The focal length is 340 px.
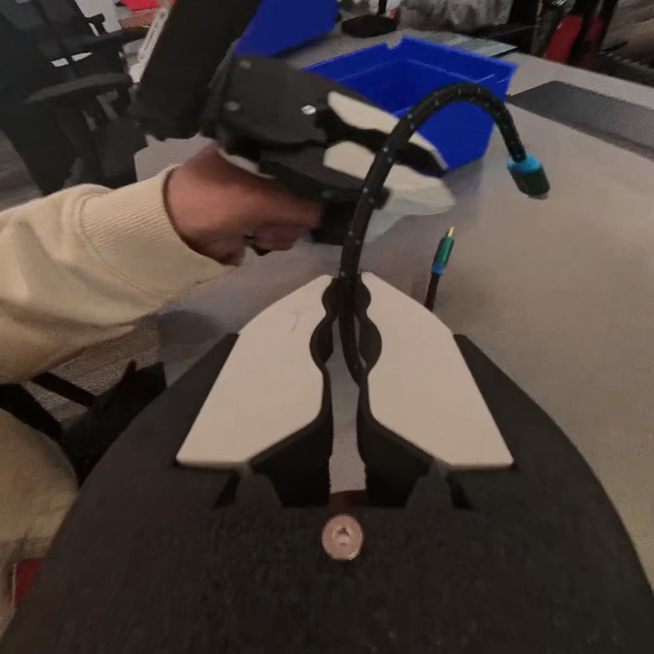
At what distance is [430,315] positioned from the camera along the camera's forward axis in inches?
3.98

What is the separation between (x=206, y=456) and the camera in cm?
6.7

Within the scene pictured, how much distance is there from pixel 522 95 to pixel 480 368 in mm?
638

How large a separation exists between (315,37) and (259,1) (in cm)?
103.4

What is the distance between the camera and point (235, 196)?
0.200 meters

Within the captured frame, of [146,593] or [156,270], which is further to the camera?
[156,270]

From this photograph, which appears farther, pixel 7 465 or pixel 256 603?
pixel 7 465

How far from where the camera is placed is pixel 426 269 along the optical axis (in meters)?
0.323

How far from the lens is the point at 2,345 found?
0.274m

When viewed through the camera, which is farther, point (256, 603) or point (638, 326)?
point (638, 326)

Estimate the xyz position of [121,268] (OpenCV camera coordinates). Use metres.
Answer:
(-0.135, -0.040, 0.230)

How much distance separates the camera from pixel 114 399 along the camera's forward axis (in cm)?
37.9

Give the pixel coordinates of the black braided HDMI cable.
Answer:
[384,163]

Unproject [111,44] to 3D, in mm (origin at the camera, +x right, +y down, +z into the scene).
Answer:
(-712, -945, 1103)

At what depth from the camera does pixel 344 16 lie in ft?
3.166

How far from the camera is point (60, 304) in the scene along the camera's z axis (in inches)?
9.73

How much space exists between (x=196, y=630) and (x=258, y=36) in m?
1.001

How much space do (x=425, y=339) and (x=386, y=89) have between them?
546 mm
